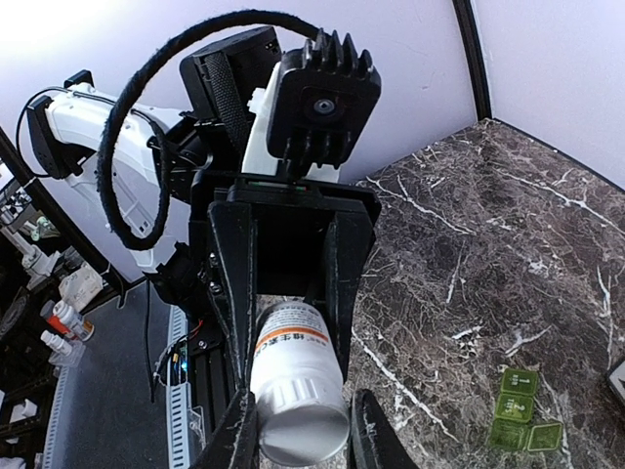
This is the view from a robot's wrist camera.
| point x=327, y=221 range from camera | 0.16 m |
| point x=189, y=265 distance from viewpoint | 0.52 m |
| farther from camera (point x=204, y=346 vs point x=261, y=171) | point x=204, y=346 |
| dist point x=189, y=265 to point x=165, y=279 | 0.05 m |
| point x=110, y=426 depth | 0.46 m |
